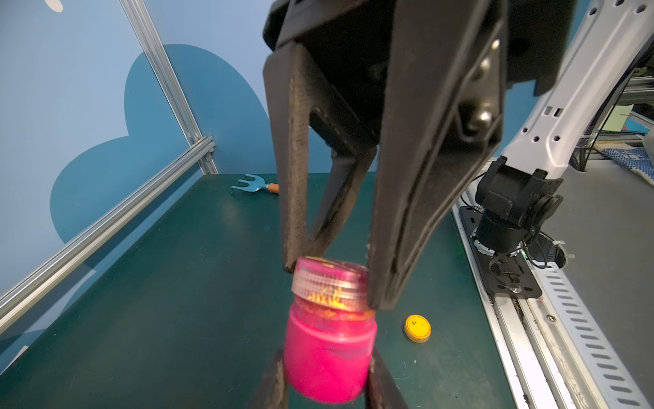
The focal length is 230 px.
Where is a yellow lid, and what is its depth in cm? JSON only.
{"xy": [416, 326], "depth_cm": 31.7}
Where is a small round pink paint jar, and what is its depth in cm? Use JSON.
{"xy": [332, 326], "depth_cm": 7.3}
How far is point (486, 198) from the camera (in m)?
0.332
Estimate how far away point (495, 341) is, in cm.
30.4
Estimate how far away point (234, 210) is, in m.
0.564
